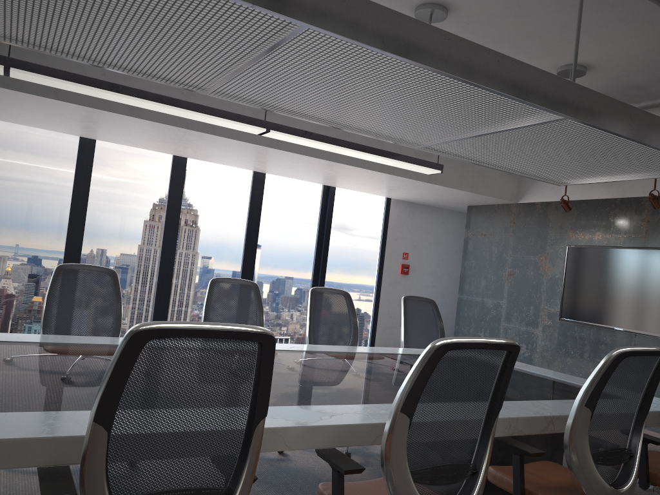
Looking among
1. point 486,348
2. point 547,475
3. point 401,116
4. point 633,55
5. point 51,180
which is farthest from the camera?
point 51,180

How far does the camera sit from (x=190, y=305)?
7756mm

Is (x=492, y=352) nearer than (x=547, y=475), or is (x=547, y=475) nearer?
(x=492, y=352)

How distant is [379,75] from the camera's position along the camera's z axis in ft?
9.37

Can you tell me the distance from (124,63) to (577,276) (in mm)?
5781

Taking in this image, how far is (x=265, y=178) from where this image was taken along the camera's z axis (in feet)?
27.0

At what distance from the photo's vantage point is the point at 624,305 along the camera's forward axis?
6.38 metres

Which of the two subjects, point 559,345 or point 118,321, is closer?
point 118,321

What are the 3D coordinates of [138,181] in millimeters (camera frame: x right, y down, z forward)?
(-2472, -852, 7370)

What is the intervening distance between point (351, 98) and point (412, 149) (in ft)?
12.9

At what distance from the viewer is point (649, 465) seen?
3128 mm

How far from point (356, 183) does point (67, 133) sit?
3.69 meters

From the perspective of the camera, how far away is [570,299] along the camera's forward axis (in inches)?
275

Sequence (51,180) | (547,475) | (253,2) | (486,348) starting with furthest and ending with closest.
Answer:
(51,180) > (547,475) > (253,2) > (486,348)

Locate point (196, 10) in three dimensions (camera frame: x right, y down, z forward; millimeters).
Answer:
(-547, -968, 2337)

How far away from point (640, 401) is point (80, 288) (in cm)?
328

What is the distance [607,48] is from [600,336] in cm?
352

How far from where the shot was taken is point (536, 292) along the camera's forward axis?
7.58 metres

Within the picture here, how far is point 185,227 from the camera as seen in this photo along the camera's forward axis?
7.69 m

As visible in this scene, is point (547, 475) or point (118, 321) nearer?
point (547, 475)

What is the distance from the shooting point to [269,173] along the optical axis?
7.99m

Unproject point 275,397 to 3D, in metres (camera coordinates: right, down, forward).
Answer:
(-0.24, 0.65, 2.48)

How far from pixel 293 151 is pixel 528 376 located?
139 inches
